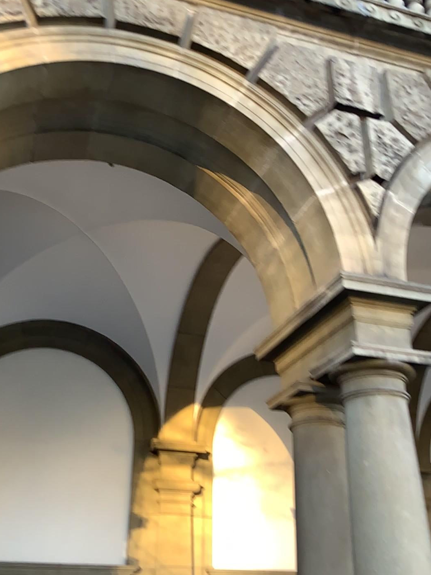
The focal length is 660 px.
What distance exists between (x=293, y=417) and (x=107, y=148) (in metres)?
2.33

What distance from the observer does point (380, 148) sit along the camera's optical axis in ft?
14.4

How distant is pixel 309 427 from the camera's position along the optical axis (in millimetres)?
4166

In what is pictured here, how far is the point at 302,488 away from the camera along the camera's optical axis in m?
4.10

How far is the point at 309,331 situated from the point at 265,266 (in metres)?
0.75

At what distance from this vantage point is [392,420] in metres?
3.54

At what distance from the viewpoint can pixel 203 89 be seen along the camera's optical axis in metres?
4.16

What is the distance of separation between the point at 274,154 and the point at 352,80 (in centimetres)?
86

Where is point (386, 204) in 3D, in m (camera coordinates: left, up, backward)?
(-1.10, 0.53, -4.21)

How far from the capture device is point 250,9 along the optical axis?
178 inches

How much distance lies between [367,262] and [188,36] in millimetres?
1863

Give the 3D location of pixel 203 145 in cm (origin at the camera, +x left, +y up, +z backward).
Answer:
(8, 100, -460)

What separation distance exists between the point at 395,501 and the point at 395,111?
2615 millimetres

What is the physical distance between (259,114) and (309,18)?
0.98 meters

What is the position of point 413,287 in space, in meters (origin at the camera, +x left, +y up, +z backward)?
(-1.15, 0.00, -3.83)

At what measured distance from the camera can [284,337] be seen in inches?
179

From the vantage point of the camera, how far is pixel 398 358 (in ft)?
12.0

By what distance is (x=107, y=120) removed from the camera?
4527 millimetres
